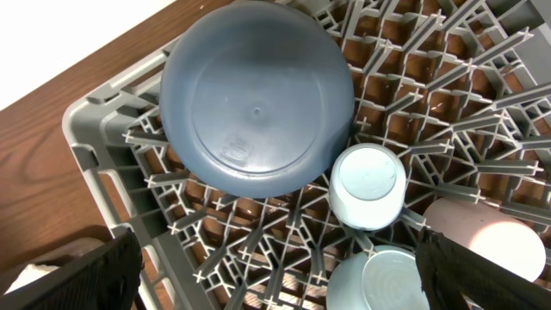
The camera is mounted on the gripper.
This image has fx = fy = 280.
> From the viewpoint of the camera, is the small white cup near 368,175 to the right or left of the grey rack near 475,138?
Left
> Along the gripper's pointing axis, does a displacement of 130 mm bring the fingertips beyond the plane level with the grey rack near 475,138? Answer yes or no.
No
